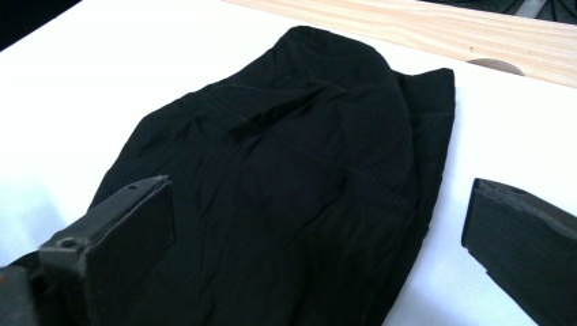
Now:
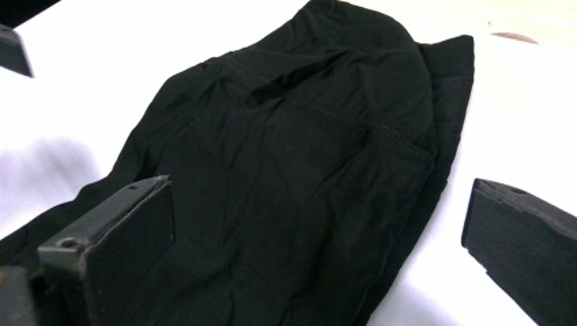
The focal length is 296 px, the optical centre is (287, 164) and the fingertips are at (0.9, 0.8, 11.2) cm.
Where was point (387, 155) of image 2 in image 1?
[365, 204]
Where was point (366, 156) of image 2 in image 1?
[344, 205]
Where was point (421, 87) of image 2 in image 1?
[400, 127]
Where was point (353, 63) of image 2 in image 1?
[331, 99]
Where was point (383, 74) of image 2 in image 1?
[361, 112]
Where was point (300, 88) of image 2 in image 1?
[278, 126]
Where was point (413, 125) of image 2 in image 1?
[391, 171]
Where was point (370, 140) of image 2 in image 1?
[348, 187]
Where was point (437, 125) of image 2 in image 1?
[418, 167]
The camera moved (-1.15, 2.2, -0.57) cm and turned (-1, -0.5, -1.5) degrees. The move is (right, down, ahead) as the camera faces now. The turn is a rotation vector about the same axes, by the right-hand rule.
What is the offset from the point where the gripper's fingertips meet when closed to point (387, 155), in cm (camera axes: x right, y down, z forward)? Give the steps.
Match in image 1: (365, 204)
Lens distortion: small
Corrected for the turn = (365, 204) rotated by (1, 0.5, 1.5) degrees = (367, 201)
Disparity in y = 201 - 155 = 46 px
Pixels from centre = 201 - 164 = 37 px
Depth = (focal length * move down - pixels from centre * move ahead) / disparity = (296 * 2.2 - 37 * (-0.57)) / 46 = (651.2 - (-21.09)) / 46 = 672.29 / 46 = 14.6 cm
Right of the camera = (x - centre x) * depth / focal length = (387 - 287) * 14.6 / 296 = 4.9 cm
Down from the camera = (y - centre y) * depth / focal length = (155 - 164) * 14.6 / 296 = -0.4 cm
From the fingertips = (right, down, depth) - fingertips = (4.9, -0.4, 14.6) - (0.9, 0.8, 11.2) = (4.0, -1.2, 3.4) cm
Is that point where the fingertips would close? no
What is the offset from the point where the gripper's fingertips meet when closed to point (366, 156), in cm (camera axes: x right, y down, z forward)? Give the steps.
Match in image 1: (344, 205)
Lens distortion: small
Corrected for the turn = (344, 205) rotated by (1, 0.5, 1.5) degrees = (346, 201)
Disparity in y = 201 - 156 = 45 px
Pixels from centre = 201 - 164 = 37 px
Depth = (focal length * move down - pixels from centre * move ahead) / disparity = (296 * 2.2 - 37 * (-0.57)) / 45 = (651.2 - (-21.09)) / 45 = 672.29 / 45 = 14.9 cm
Right of the camera = (x - centre x) * depth / focal length = (366 - 287) * 14.9 / 296 = 4.0 cm
Down from the camera = (y - centre y) * depth / focal length = (156 - 164) * 14.9 / 296 = -0.4 cm
From the fingertips = (right, down, depth) - fingertips = (4.0, -0.4, 14.9) - (0.9, 0.8, 11.2) = (3.1, -1.2, 3.7) cm
Is that point where the fingertips would close? no
